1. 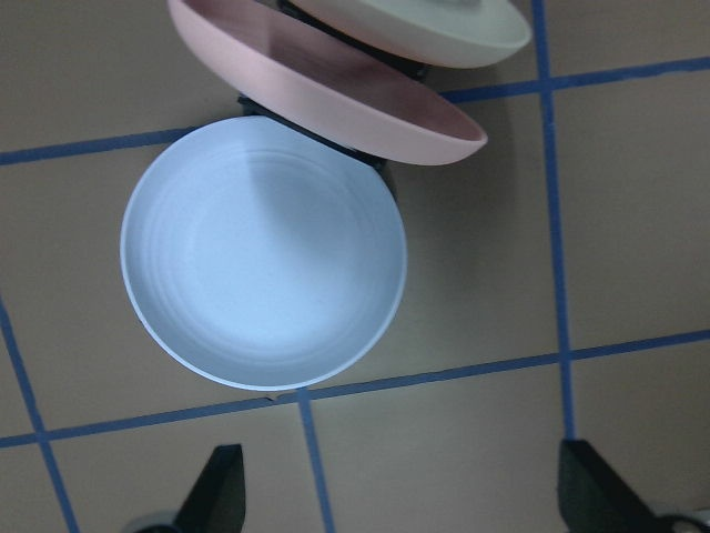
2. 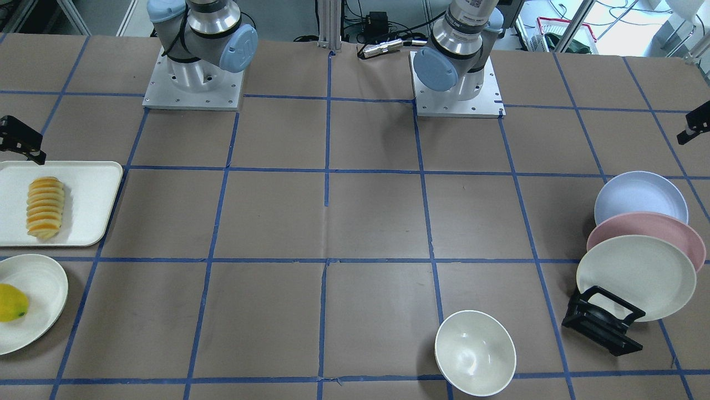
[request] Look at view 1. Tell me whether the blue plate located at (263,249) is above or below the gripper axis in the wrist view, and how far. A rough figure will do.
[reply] 4 centimetres up
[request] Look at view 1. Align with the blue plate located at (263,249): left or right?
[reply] left
